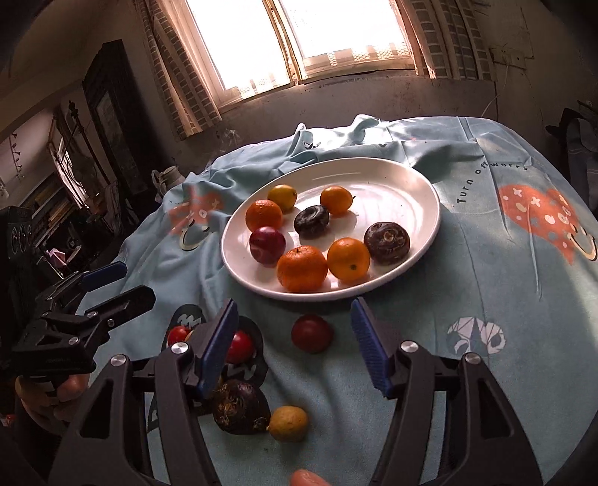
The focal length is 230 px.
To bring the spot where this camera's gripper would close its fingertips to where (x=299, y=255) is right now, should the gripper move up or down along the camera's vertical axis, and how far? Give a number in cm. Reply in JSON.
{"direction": "up", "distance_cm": 2.7}

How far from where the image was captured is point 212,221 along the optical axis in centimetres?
36.8

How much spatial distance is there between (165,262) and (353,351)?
30.9 centimetres

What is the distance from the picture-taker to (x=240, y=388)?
0.14 metres

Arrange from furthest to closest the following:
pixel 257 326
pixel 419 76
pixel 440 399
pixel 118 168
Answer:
pixel 118 168 > pixel 419 76 > pixel 257 326 > pixel 440 399

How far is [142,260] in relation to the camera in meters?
0.36

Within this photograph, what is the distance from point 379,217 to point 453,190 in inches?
4.51

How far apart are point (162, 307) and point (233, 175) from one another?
28.0cm

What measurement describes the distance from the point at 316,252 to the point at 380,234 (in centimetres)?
6.1

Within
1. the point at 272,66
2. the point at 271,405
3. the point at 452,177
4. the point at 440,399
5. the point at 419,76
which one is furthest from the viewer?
the point at 272,66

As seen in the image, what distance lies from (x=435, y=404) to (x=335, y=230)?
0.21 m

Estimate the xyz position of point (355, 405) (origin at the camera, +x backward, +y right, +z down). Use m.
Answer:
(-0.120, 0.039, 0.106)

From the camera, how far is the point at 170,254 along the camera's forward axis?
339 millimetres

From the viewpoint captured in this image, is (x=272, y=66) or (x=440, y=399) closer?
(x=440, y=399)

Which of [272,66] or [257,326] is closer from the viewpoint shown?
[257,326]

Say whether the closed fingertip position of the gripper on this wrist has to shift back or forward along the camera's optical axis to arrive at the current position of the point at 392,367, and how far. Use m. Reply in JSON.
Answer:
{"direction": "back", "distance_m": 0.062}

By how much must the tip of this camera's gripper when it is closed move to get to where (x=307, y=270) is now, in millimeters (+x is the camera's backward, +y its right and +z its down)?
(-58, 8, -15)

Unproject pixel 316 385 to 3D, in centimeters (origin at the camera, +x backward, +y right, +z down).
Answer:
(-14.3, 1.5, 10.3)

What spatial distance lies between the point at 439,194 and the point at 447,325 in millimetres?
178

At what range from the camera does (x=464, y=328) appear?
129mm

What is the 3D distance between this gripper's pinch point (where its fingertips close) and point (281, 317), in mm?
78

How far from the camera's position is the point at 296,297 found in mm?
170

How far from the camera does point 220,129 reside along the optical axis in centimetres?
116.0

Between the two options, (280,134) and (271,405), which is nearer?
(271,405)

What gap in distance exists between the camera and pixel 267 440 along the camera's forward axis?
0.394 feet

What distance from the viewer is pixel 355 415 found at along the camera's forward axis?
0.12 m

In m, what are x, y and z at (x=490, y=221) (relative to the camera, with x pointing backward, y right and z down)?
(-0.180, 0.207, -0.024)
